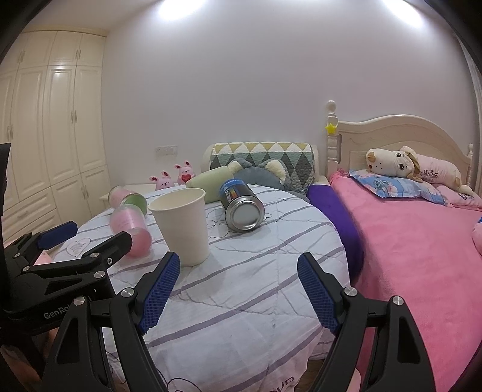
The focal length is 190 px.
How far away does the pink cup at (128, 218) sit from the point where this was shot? approximately 24.4 cm
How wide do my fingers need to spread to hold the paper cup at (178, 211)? approximately 5.7 cm
